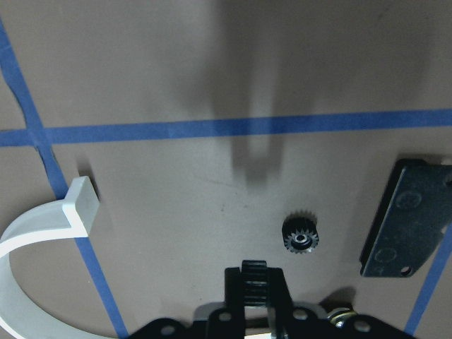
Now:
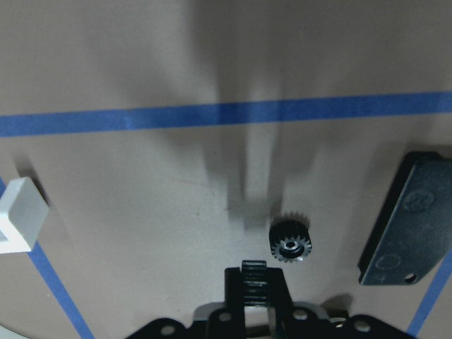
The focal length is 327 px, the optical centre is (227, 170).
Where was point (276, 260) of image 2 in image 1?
[288, 251]
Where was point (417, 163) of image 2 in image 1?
[406, 168]
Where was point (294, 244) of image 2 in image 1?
[304, 237]
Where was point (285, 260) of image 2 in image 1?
[296, 252]
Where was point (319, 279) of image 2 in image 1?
[325, 272]
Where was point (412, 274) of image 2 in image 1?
[407, 267]
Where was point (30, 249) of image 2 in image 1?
[87, 235]
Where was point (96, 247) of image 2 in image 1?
[135, 238]
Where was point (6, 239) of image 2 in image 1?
[70, 226]
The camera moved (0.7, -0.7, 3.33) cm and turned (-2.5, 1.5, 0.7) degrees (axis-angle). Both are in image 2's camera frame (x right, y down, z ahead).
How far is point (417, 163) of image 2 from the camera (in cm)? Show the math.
In image 1: (406, 168)
Lens distortion: small
Without the rotation = (406, 168) rotated by (2.5, -1.5, -0.7) degrees = (395, 152)
Shift in x = 395 − 417 = -22 px
Pixels from centre = 395 − 227 = 168 px
Depth = (focal length × move right − pixels from centre × move ahead) / shift = (327 × 0.7 − 168 × 3.33) / (-22) = (228.9 − 559.44) / (-22) = -330.54 / (-22) = 15.0 cm
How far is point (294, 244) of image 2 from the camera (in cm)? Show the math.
In image 1: (304, 237)
Lens distortion: small
Without the rotation = (304, 237) rotated by (2.5, -1.5, -0.7) degrees = (295, 221)
Shift in y = 221 − 244 = -23 px
Pixels from centre = 221 − 170 = 51 px
Depth = (focal length × move down − pixels from centre × move ahead) / shift = (327 × (-0.7) − 51 × 3.33) / (-23) = (-228.9 − 169.83) / (-23) = -398.73 / (-23) = 17.3 cm
